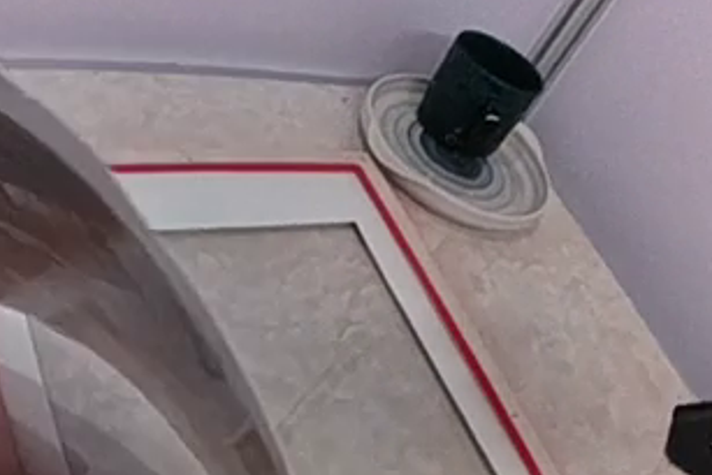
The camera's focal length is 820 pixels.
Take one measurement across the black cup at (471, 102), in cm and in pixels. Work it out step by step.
Real size ≈ 8.2 cm
Opposite edges: (433, 77), (512, 130)
Size in pixels = sqrt((512 - 433)^2 + (130 - 77)^2) = 95 px
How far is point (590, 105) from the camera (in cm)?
81.9
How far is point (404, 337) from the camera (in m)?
0.55
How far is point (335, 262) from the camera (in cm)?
57.0
